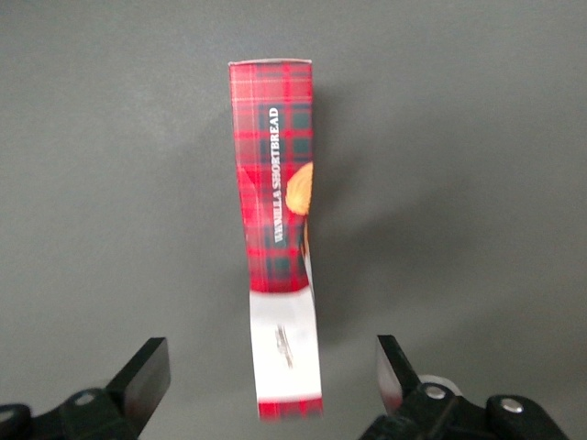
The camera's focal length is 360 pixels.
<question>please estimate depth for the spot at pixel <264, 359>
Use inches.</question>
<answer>8.2 inches.</answer>
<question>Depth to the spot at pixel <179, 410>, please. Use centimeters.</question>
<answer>33.4 centimeters.</answer>
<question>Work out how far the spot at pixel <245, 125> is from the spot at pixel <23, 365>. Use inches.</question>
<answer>12.4 inches.</answer>
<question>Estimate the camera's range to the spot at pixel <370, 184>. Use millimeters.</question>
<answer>287 millimeters.</answer>
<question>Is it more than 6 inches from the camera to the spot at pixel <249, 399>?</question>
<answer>Yes.</answer>
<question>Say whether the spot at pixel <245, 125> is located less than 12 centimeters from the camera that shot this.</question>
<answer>No.</answer>
